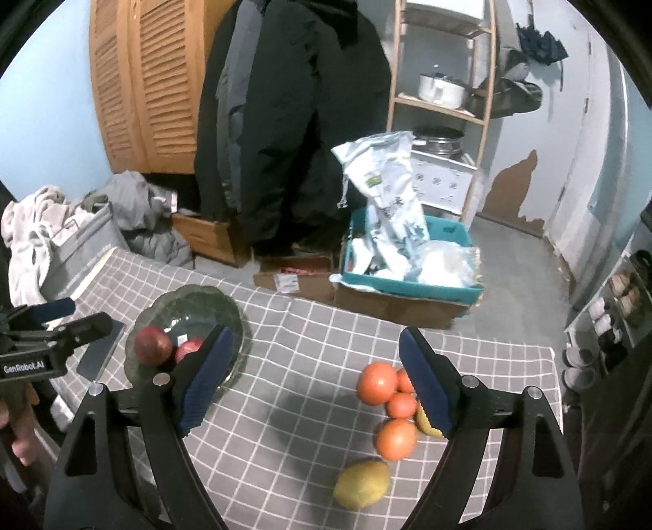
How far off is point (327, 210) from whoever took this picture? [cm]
Somewhere near 65.9 centimeters.

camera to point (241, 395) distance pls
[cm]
Somewhere near 32.6 centimeters.

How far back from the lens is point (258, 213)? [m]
Point (258, 213) sits about 0.629 meters away.

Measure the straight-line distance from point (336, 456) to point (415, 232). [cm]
~53.6 centimeters

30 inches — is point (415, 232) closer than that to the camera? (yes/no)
yes

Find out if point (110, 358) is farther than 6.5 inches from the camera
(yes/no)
yes

